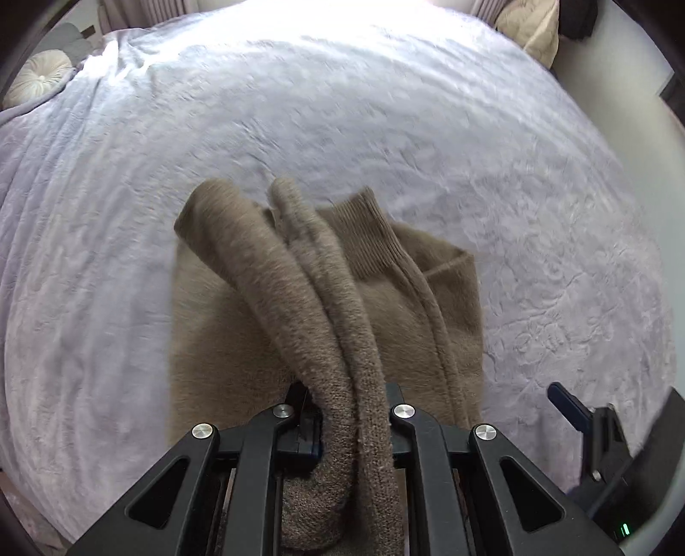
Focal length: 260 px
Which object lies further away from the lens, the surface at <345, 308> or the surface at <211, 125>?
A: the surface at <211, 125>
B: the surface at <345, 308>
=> A
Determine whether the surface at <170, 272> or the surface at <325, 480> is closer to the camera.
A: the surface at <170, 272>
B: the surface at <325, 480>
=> B
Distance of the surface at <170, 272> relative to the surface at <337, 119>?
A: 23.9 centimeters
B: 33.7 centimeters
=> A
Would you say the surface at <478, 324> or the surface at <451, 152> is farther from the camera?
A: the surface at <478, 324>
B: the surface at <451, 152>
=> B
